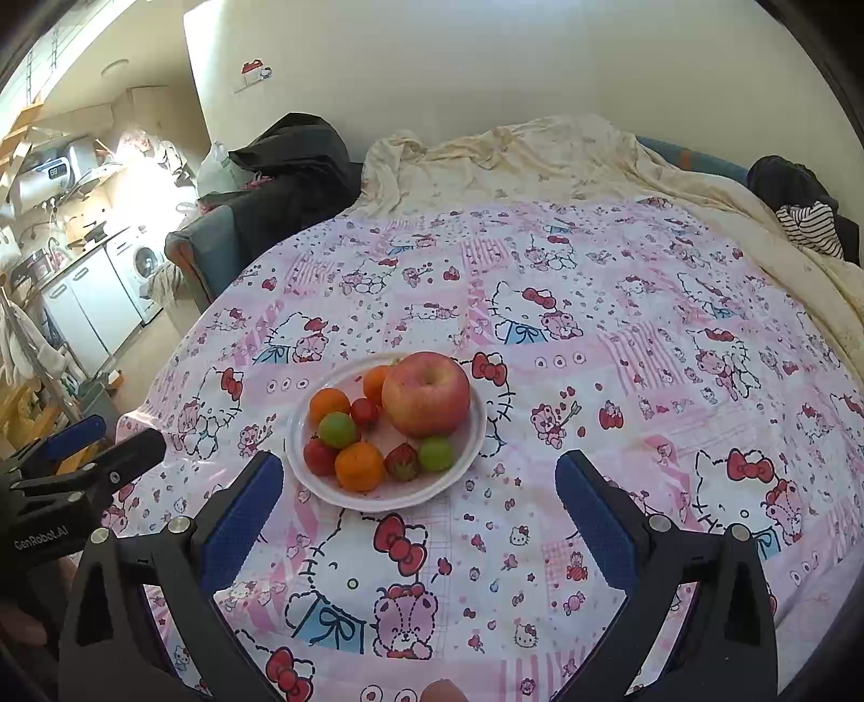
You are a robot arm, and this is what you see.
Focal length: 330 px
Compared with 4.5 cm, is the big red-yellow apple near (425, 393) wider? Yes or no? -> Yes.
In relation to the big red-yellow apple near (425, 393), is the cloth near (594, 378) right or left in the image? -> right
